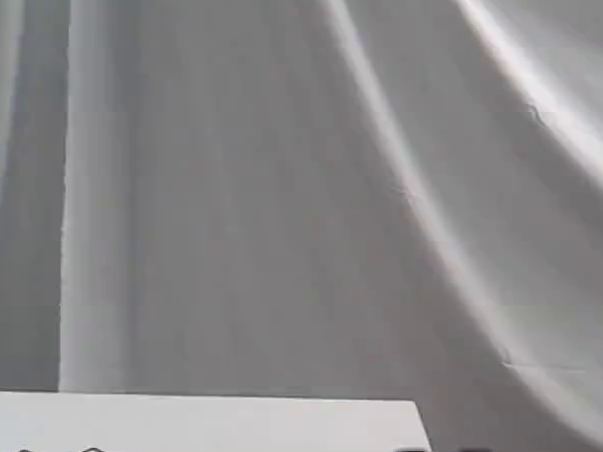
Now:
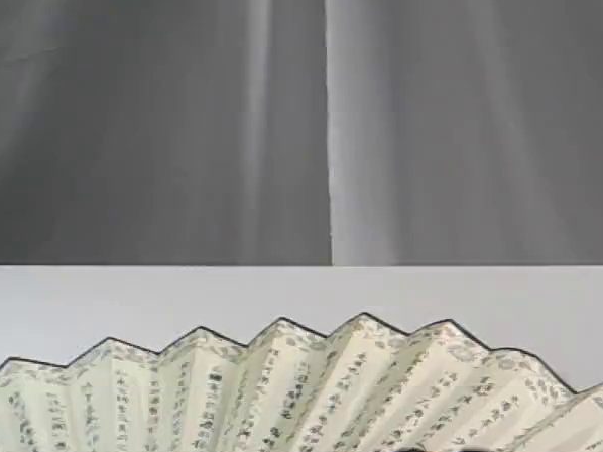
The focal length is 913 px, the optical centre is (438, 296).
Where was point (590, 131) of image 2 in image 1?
[309, 241]
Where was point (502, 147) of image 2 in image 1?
[232, 249]
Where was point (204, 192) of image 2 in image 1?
out of view
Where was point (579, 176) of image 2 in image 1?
[298, 277]
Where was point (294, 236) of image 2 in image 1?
[27, 314]
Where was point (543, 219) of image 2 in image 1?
[265, 311]
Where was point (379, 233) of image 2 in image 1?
[112, 316]
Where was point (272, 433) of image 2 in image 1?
out of view
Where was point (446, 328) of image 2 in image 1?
out of view
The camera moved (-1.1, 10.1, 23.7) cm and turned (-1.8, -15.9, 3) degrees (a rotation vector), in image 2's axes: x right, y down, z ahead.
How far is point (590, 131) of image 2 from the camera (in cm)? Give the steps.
In image 1: (309, 241)
Lens distortion: small
With the camera's turn undone = (309, 241) rotated by (1.8, 15.9, -3) degrees = (560, 212)
Shift in y = 212 - 131 = 81 px
Pixels from centre = 212 - 296 = -84 px
Depth = (focal length * move down - pixels from centre * move ahead) / shift = (913 * 10.1 - (-84) * 23.7) / 81 = (9221.3 - (-1990.8)) / 81 = 11212.1 / 81 = 138.4 cm
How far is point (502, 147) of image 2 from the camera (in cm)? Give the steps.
In image 1: (232, 249)
Lens distortion: small
With the camera's turn undone = (232, 249) rotated by (1.8, 15.9, -3) degrees = (486, 226)
Shift in y = 226 - 147 = 79 px
Pixels from centre = 226 - 296 = -70 px
Depth = (focal length * move down - pixels from centre * move ahead) / shift = (913 * 10.1 - (-70) * 23.7) / 79 = (9221.3 - (-1659)) / 79 = 10880.3 / 79 = 137.7 cm
